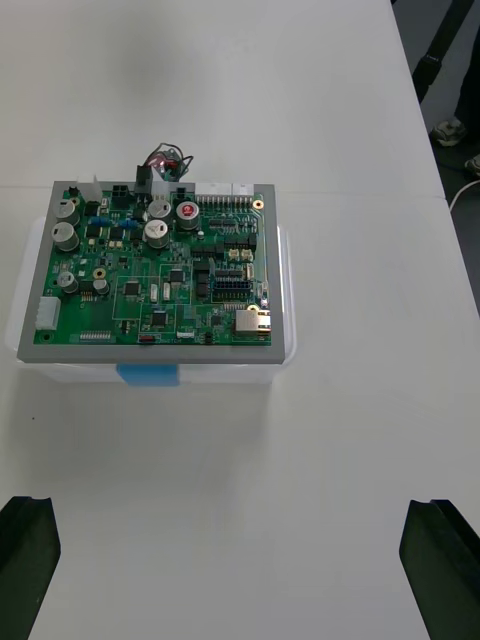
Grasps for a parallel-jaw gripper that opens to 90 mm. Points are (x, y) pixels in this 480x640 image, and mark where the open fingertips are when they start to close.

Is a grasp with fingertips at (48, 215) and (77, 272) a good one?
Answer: No

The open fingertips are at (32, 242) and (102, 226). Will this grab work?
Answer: Yes

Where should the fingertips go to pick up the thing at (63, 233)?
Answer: [[44, 248], [92, 233]]

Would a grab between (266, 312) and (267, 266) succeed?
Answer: No

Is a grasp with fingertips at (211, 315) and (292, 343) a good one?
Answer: Yes

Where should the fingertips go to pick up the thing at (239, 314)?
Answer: [[250, 302], [251, 351]]

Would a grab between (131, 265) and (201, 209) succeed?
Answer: No

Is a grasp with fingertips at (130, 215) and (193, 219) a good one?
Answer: No

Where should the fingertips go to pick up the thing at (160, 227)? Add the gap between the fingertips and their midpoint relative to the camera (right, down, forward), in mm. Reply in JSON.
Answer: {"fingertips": [[154, 259], [163, 197]], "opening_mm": 58, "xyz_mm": [-60, -75, 315]}

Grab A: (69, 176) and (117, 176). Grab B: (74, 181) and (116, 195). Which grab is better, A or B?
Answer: B

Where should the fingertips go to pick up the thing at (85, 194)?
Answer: [[68, 193], [114, 190]]

